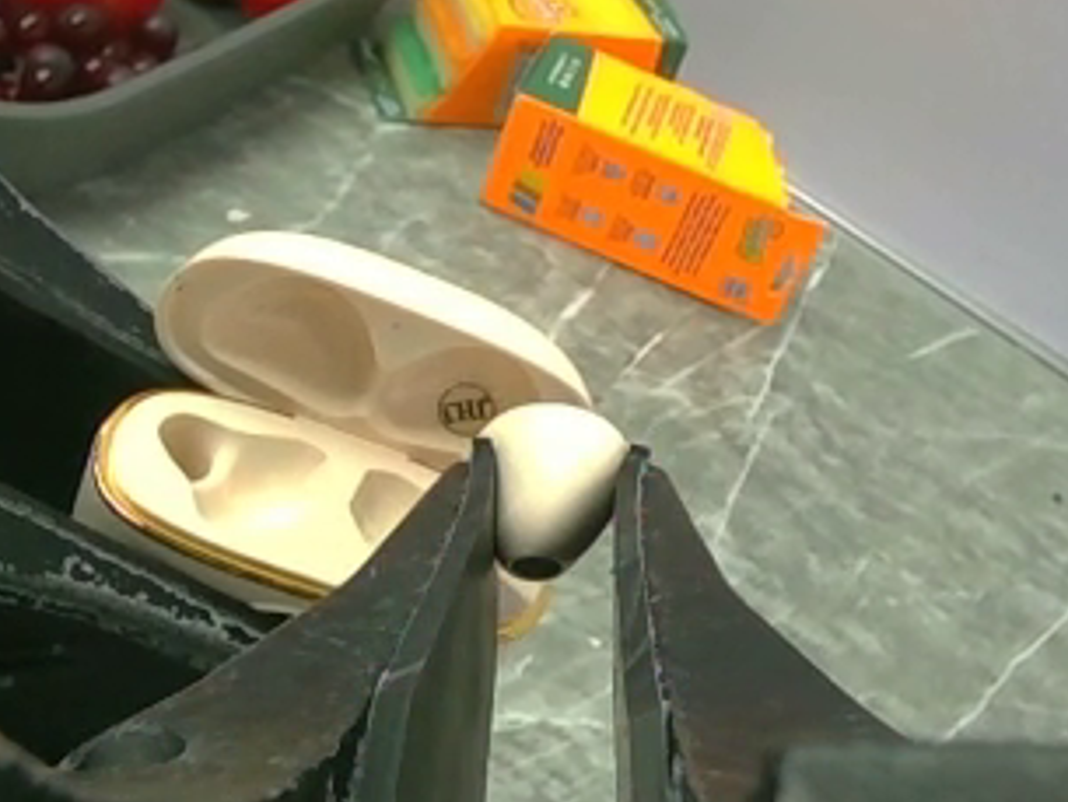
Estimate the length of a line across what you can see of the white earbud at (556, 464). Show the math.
True size ≈ 1.7 cm
Edges: (546, 405), (573, 564)
Apparent size = √((573 - 546)² + (564 - 405)²) = 161 px
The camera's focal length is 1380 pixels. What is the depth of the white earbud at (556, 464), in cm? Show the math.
Depth = focal length · true size / apparent size = 1380 · 1.7 / 161 = 14.6 cm
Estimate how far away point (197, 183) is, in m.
0.632
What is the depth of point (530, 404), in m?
0.152
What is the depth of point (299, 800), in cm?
6.1
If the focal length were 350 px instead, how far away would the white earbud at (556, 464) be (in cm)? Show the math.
Depth = focal length · true size / apparent size = 350 · 1.7 / 161 = 3.7 cm
